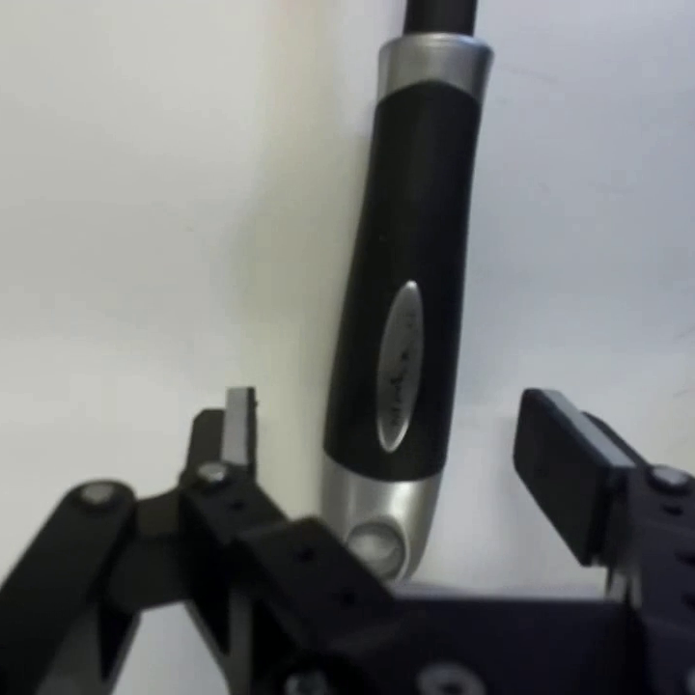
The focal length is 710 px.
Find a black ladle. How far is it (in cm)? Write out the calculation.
Location: (415, 233)
Opposite edges: (347, 280), (463, 295)
Apparent span = √((463 − 347)² + (295 − 280)²) = 117 px
Physical span ≈ 2.7 cm
Depth = focal length × physical span ÷ apparent span = 710 × 2.7 ÷ 117 = 16.4 cm
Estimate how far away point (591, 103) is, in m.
0.18
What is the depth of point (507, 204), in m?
0.19
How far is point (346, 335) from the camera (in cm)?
16.8
